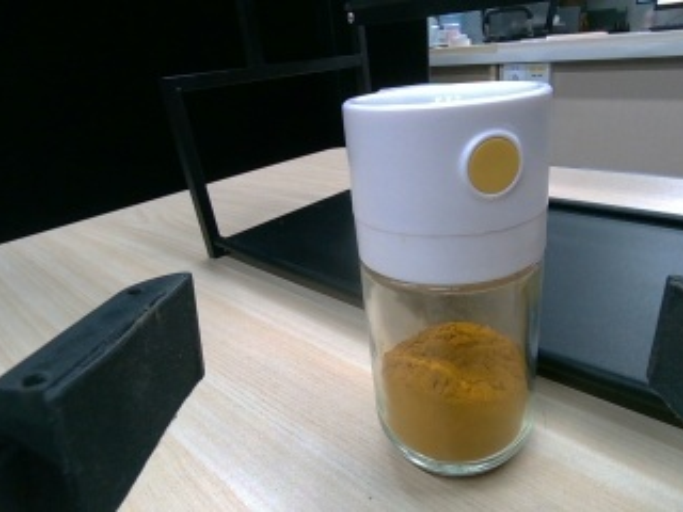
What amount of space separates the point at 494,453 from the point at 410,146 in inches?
4.66

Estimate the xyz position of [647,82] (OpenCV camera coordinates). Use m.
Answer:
(0.949, -0.540, 1.355)

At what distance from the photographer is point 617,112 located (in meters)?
1.446

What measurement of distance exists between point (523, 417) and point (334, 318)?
13.9 centimetres

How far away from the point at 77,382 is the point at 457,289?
0.108m

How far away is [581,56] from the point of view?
1.456 m

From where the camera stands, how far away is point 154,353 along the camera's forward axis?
8.2 cm

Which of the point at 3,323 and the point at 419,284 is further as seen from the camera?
the point at 3,323

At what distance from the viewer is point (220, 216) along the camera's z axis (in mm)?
506

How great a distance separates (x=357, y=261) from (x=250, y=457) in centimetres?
17.3

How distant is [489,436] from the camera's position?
0.541 feet

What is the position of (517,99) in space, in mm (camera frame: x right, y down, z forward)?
(48, -42, 122)

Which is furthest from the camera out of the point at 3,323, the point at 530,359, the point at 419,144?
the point at 3,323

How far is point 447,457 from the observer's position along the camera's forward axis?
0.556 feet

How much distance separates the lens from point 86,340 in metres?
0.071

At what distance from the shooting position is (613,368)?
212 millimetres

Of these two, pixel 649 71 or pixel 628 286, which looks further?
pixel 649 71

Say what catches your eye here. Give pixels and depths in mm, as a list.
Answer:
- glossy white plastic-capped shaker (445, 269): 142 mm
